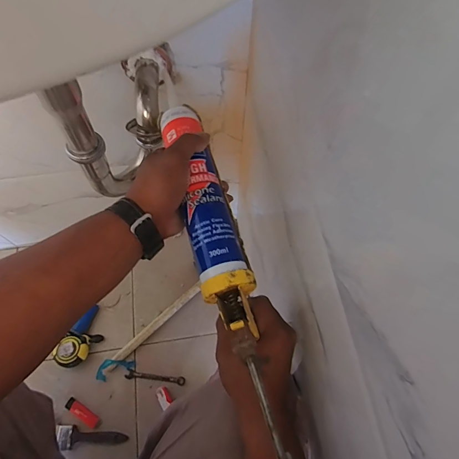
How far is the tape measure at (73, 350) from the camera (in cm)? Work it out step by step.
Edge pixels: (51, 352), (89, 352)
Actual size parallel to the image plane ~ 8.6 cm
Apparent size = 89 - 51 = 38 px
Focal length ~ 340 px
Distance from the camera = focal length * actual size / apparent size = 340 * 8.6 / 38 = 76.9 cm
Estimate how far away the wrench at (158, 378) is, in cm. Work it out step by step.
Edge pixels: (125, 374), (185, 382)
Actual size parallel to the image plane ~ 13.8 cm
Apparent size = sqrt((185 - 125)**2 + (382 - 374)**2) = 61 px
Distance from the camera = focal length * actual size / apparent size = 340 * 13.8 / 61 = 76.9 cm
